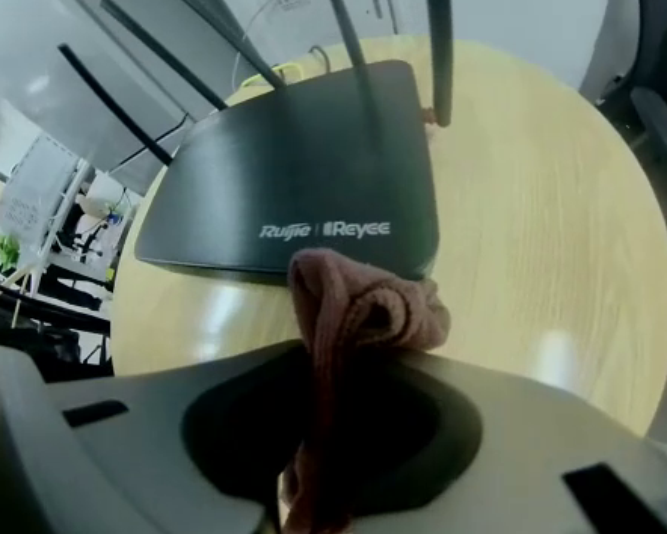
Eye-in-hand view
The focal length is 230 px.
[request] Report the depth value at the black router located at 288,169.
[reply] The estimated depth of the black router located at 288,169 from the camera is 5.4 inches.
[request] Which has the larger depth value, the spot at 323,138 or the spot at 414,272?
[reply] In terms of distance to the camera, between the spot at 323,138 and the spot at 414,272 the larger belongs to the spot at 323,138.
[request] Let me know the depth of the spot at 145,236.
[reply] From the look of it, the spot at 145,236 is 6.9 inches from the camera.
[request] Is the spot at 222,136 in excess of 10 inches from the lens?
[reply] no
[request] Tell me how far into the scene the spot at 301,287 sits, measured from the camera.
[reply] Along the camera's viewing axis, the spot at 301,287 is 3.8 inches out.
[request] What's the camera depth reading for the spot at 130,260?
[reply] The spot at 130,260 has a depth from the camera of 9.8 inches.
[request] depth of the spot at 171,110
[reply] The spot at 171,110 is at a depth of 15.2 inches.
